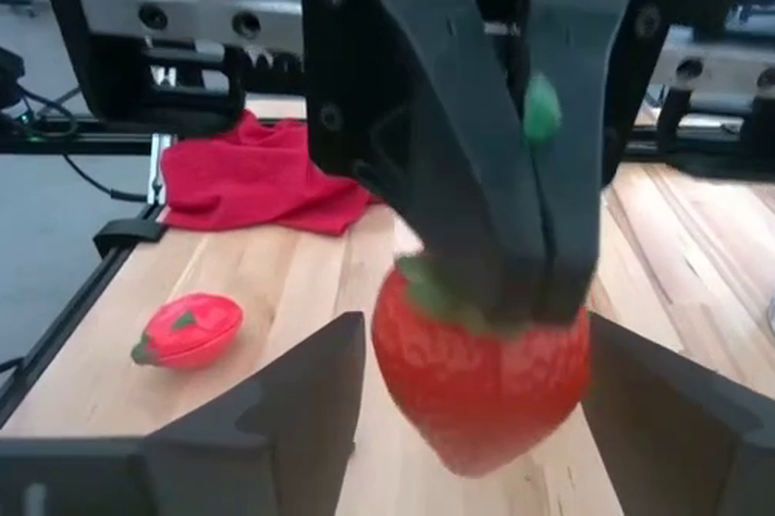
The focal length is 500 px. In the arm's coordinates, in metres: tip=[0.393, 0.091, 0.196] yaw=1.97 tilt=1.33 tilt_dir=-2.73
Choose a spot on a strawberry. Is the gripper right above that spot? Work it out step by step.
Strawberry: at (476, 365)
Where the gripper would land: (475, 326)
Offset right in the picture ≈ -0.002 m
Offset up in the picture ≈ -0.023 m
Picture right, in the arm's axes = (cos(yaw), sin(yaw)) = (cos(1.97), sin(1.97)) = (-0.389, 0.921)
Picture up, in the arm's axes = (-sin(yaw), cos(yaw)) = (-0.921, -0.389)
Move = offset right × picture right + offset up × picture up = -0.002 × (-0.389, 0.921) + (-0.023) × (-0.921, -0.389) = (0.022, 0.007) m
Goal = tip + move = (0.393, 0.091) + (0.022, 0.007) = (0.415, 0.098) m
Length of the move = √(0.022² + 0.007²) = 0.023 m
Lined up (within 0.02 m)? 0.023 ≥ 0.02, so no
